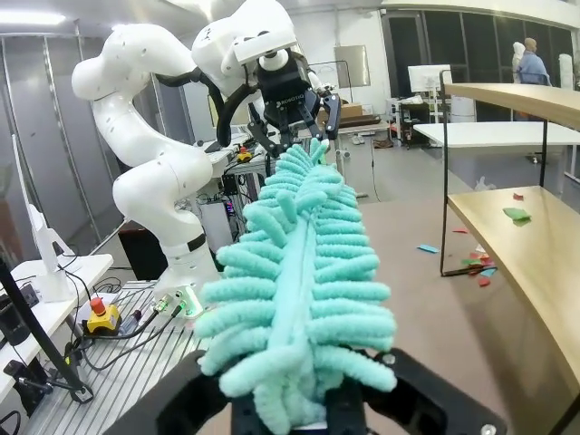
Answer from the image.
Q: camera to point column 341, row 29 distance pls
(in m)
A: It's 5.173 meters away.
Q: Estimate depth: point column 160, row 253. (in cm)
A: Depth: 215.9 centimeters.
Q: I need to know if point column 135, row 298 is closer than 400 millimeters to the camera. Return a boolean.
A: False
